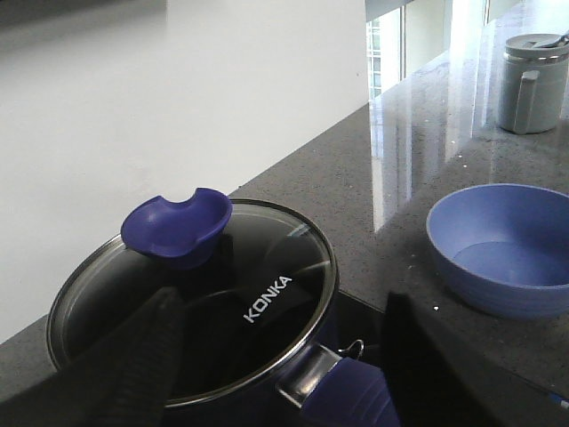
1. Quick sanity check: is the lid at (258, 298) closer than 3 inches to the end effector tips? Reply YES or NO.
NO
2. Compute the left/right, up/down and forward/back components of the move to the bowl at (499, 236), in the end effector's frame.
8.8 inches to the right, 4.9 inches down and 12.1 inches forward
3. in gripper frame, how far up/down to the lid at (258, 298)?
2.4 inches down
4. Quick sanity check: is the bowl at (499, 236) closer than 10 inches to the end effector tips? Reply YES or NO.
NO
